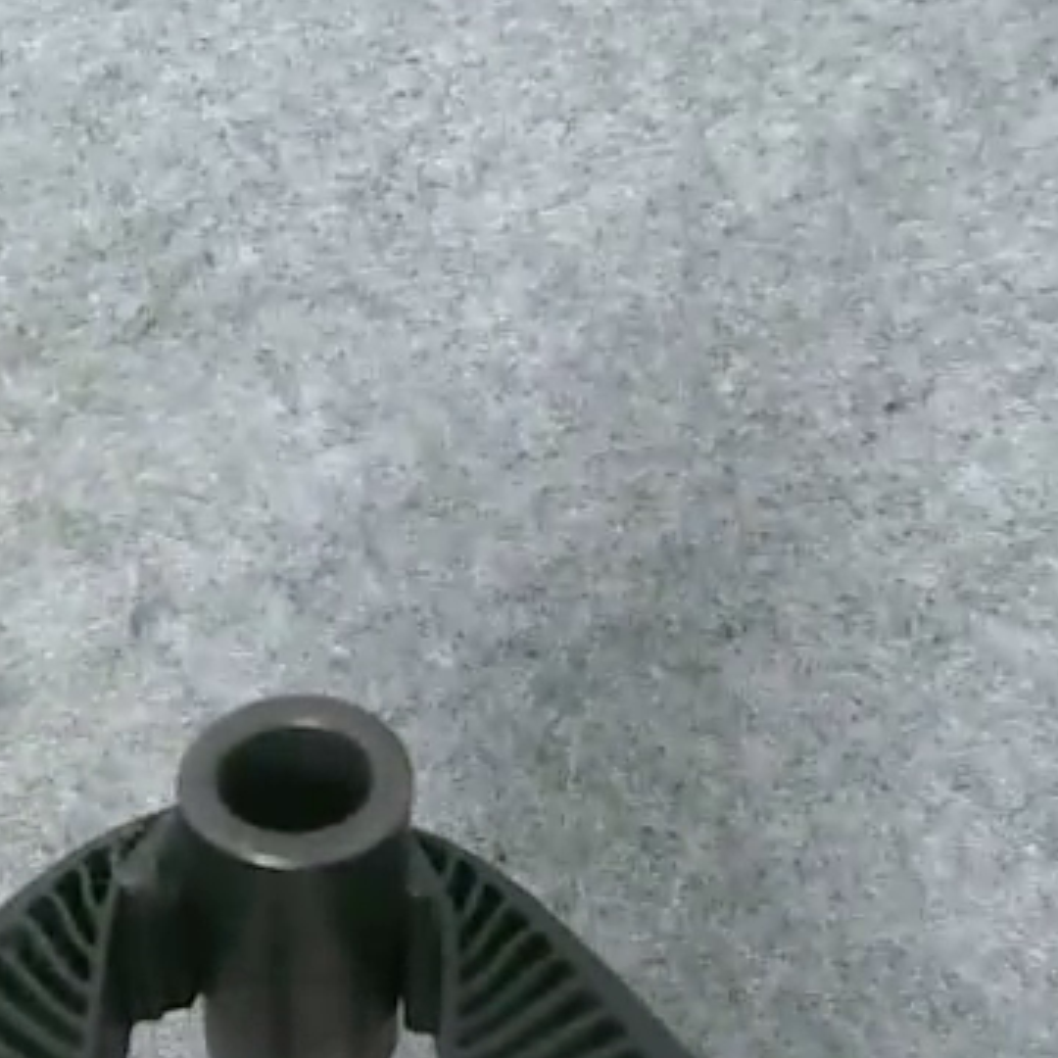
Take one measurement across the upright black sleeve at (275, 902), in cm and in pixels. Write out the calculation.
Actual size ≈ 2.4 cm
Opposite edges: (124, 893), (408, 910)
Apparent size = √((408 - 124)² + (910 - 893)²) = 285 px
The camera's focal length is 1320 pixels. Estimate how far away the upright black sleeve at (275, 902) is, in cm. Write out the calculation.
Depth = focal length × actual size / apparent size = 1320 × 2.4 / 285 = 11.1 cm
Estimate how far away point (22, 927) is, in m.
0.107
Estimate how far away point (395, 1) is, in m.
0.308
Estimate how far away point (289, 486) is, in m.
0.260
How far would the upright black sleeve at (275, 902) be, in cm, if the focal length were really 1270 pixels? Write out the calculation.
Depth = focal length × actual size / apparent size = 1270 × 2.4 / 285 = 10.7 cm
